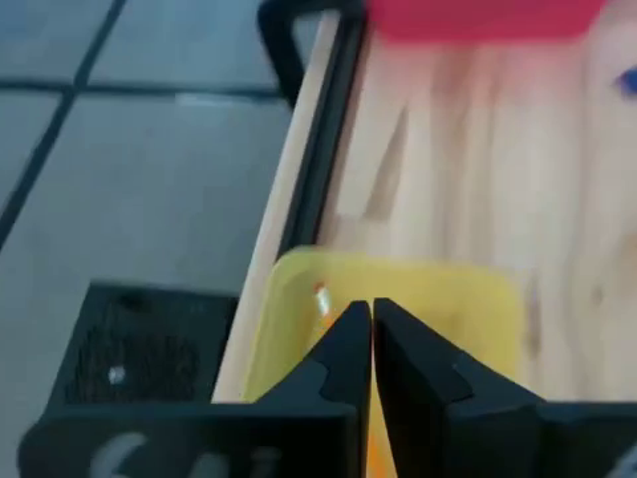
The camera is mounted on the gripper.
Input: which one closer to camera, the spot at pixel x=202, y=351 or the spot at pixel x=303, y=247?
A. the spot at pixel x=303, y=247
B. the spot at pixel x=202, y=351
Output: A
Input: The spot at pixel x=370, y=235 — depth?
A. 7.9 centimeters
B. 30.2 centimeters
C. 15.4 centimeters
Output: B
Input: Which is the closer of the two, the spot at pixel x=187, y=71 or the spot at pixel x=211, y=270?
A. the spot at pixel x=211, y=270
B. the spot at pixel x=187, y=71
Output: A
